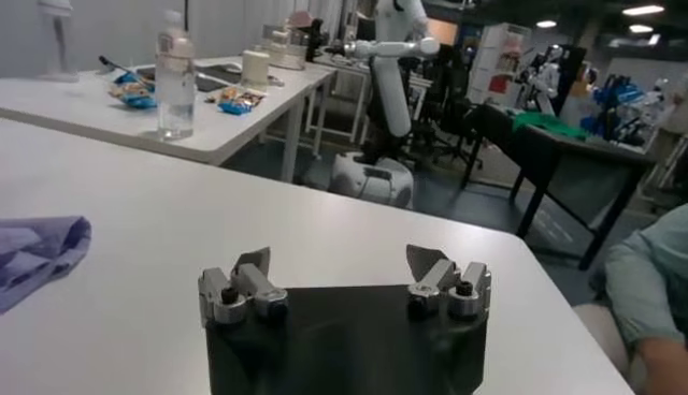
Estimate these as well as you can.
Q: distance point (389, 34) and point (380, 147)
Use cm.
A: Approx. 73.4 cm.
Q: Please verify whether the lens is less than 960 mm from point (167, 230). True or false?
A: True.
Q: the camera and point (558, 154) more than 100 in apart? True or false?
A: False.
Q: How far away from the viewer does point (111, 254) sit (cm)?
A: Approx. 38.9 cm.
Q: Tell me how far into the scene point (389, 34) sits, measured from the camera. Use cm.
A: Approx. 182.7 cm.
